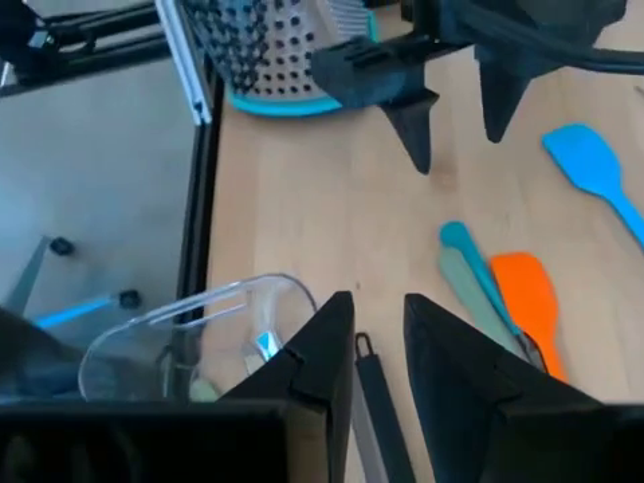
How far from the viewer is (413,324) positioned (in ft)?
0.309

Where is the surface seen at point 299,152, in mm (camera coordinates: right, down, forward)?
(-21, -87, 426)

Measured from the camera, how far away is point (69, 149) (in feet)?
5.781

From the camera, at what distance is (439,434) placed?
8.1 centimetres

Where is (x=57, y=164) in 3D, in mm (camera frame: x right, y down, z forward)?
(-1044, -305, 1756)

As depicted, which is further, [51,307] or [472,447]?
[51,307]

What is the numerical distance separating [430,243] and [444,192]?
0.155 feet

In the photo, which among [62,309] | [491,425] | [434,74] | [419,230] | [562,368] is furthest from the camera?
[62,309]

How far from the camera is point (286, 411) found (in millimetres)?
36

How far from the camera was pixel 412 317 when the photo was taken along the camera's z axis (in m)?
0.095

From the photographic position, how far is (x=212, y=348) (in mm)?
387

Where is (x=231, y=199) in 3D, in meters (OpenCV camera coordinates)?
(-0.088, -0.042, 0.433)

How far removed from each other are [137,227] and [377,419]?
1.402 metres

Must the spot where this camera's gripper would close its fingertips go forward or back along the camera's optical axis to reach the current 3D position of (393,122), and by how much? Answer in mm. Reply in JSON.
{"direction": "forward", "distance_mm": 172}

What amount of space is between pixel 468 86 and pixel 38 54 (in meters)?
0.515

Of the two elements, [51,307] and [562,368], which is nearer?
[562,368]

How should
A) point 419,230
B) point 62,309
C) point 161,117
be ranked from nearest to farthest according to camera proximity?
point 419,230, point 62,309, point 161,117

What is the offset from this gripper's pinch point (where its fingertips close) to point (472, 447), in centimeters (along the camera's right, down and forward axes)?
(0.8, 1.4, -4.2)

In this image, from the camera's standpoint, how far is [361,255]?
373 millimetres

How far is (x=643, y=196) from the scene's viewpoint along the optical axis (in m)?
0.319

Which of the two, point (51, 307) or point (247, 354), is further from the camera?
point (51, 307)

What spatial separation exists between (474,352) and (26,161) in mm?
2161

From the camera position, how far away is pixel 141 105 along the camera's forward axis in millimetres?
1726

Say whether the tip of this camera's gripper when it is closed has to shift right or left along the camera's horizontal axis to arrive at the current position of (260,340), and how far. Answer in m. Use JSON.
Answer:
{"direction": "left", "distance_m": 0.067}

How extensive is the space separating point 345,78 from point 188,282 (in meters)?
0.268

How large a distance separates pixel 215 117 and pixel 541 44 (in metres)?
0.357

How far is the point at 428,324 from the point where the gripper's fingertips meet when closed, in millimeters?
23
